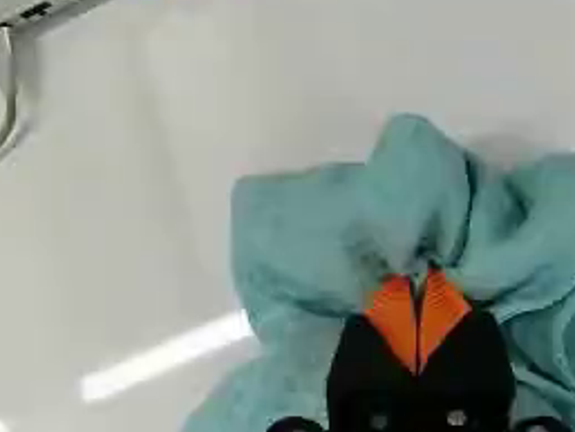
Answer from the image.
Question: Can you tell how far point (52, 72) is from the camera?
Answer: About 11.7 inches from the camera.

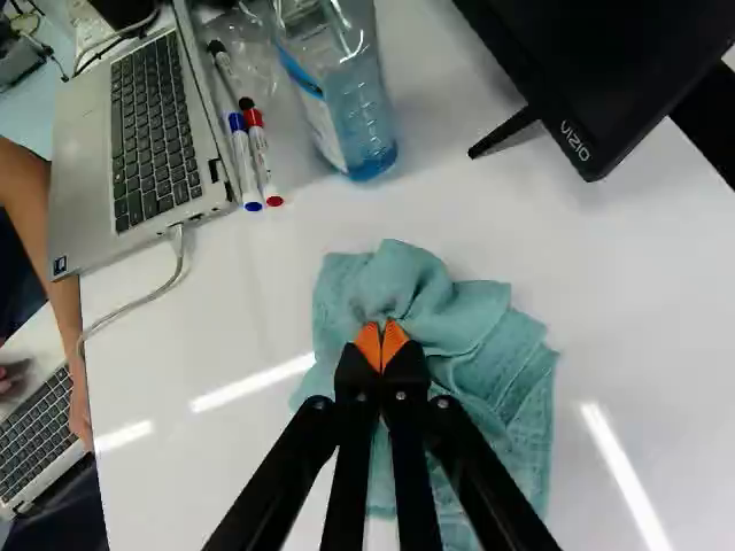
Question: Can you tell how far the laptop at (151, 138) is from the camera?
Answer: About 11.9 inches from the camera.

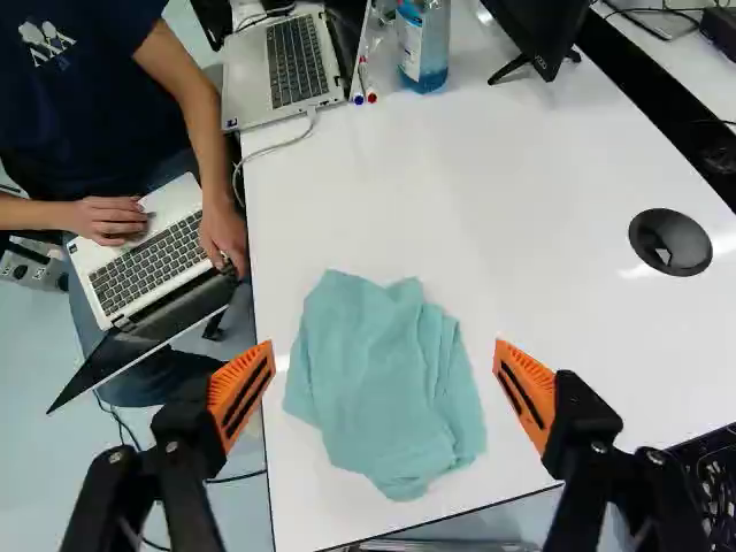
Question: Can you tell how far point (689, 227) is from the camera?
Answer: About 12.2 inches from the camera.

